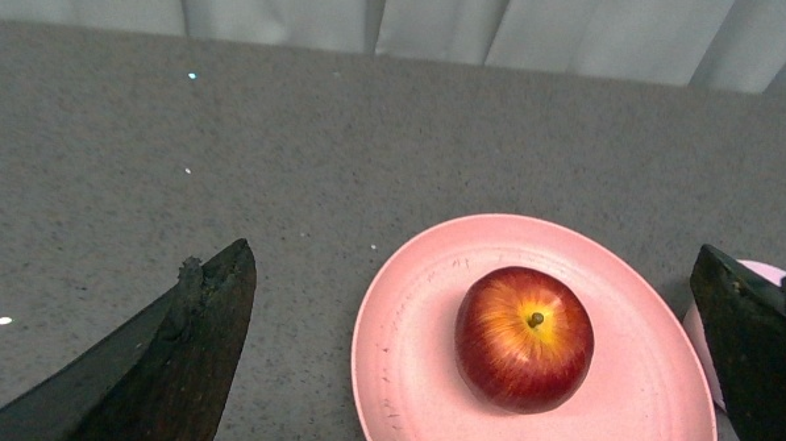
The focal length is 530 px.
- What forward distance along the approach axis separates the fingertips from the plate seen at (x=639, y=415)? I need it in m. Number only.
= 0.129
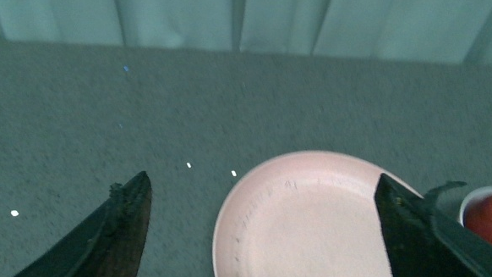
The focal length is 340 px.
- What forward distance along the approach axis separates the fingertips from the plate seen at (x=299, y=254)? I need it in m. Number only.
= 0.137
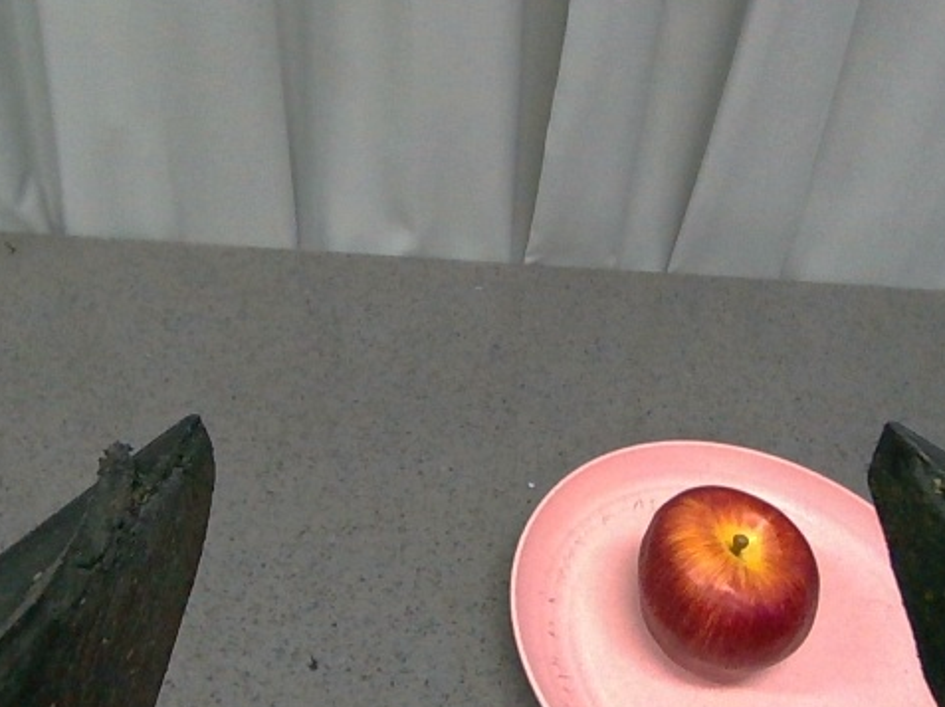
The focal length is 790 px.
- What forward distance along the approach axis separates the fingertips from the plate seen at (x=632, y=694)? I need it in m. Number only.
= 0.143
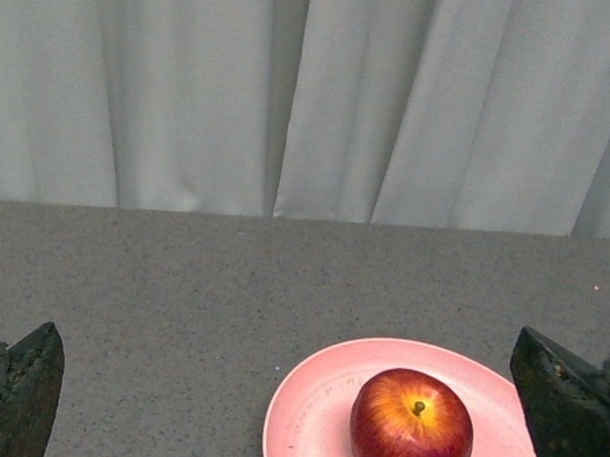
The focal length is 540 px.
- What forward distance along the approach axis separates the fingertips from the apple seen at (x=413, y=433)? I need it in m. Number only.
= 0.154
